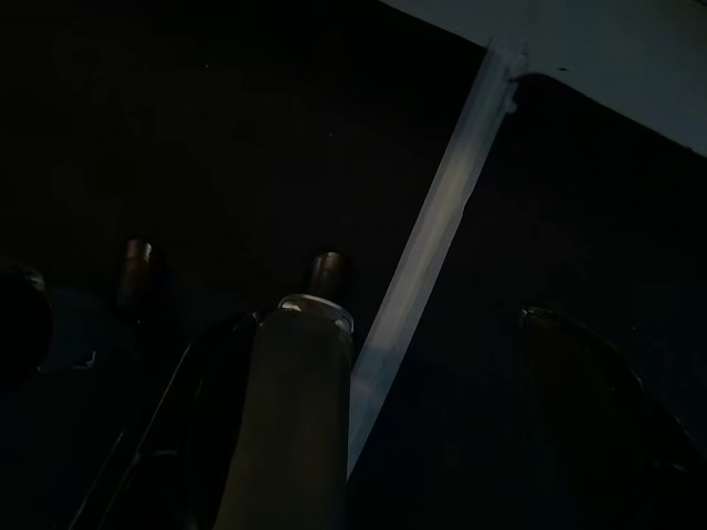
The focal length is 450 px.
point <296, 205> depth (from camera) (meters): 0.65
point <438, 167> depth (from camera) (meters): 0.64
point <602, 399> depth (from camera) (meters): 0.07
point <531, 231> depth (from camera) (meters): 0.65
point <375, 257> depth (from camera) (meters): 0.65
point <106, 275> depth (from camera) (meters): 0.66
